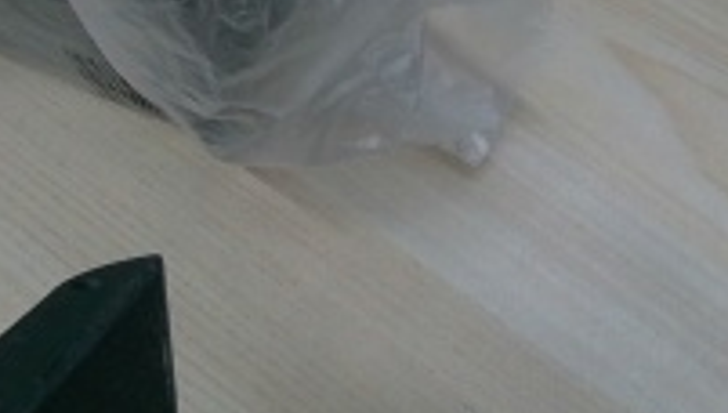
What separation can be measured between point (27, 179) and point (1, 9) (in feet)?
0.11

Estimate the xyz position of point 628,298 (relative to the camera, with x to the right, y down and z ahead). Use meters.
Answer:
(0.055, 0.019, 0.158)

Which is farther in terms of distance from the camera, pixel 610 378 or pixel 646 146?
pixel 646 146

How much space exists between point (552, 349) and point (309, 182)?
0.06 metres

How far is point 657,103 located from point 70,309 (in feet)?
0.46

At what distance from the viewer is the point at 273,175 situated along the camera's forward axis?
172 millimetres

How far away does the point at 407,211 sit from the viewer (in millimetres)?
167

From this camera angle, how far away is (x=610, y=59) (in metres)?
0.18

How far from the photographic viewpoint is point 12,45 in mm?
180

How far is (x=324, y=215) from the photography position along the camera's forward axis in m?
0.17

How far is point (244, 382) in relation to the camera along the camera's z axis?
15.3cm

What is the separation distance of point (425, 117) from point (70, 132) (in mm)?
79

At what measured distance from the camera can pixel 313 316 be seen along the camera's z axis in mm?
158

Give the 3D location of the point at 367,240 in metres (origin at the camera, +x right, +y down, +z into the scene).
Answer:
(0.001, 0.007, 0.165)

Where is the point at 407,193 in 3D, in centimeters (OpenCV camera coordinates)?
(0.9, -0.3, 16.9)

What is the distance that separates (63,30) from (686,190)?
0.13 meters

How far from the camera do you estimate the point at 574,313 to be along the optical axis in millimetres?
158

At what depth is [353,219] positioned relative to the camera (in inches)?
6.59
